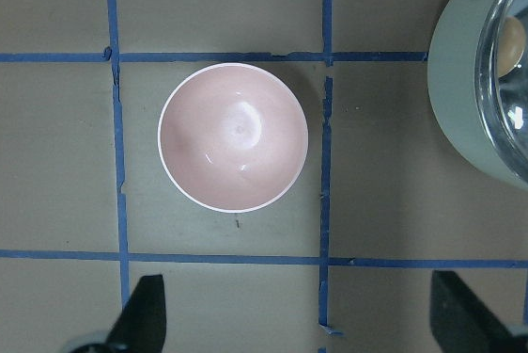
Where's the lid relative to the claw, left or right? -> right
Going by the picture from the wrist, should the gripper shift up or shift down to point at the lid? -> up
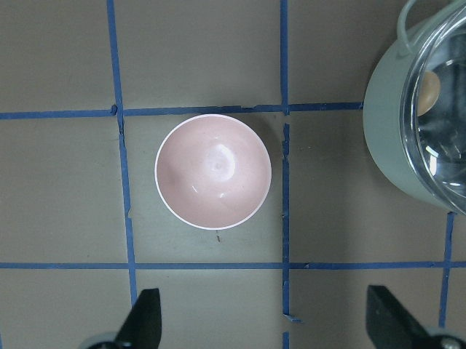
Where's the lid relative to the claw, left or right? -> right
Going by the picture from the wrist, should the gripper shift up or shift down to point at the lid? -> up
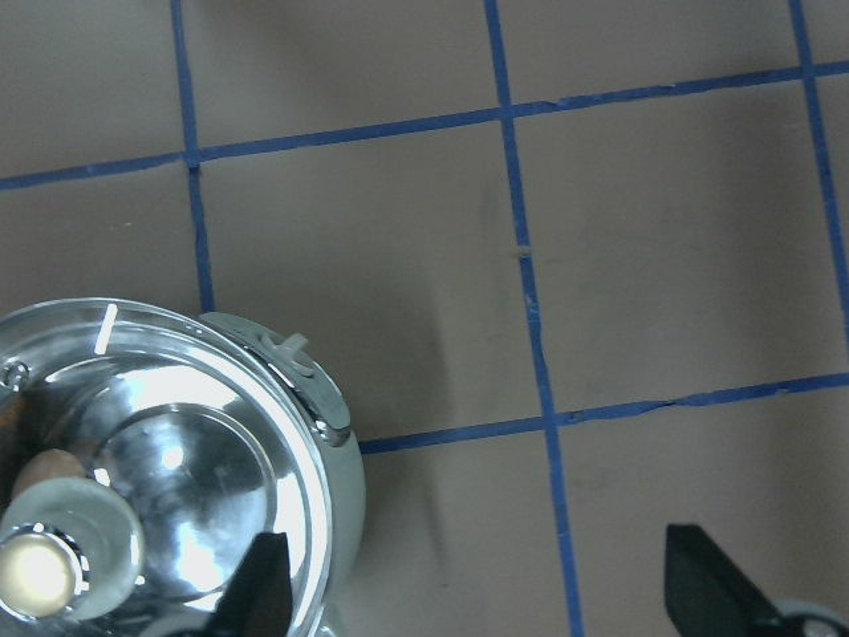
Where's the lid at (173, 417) relative to the claw, left or right? -> left
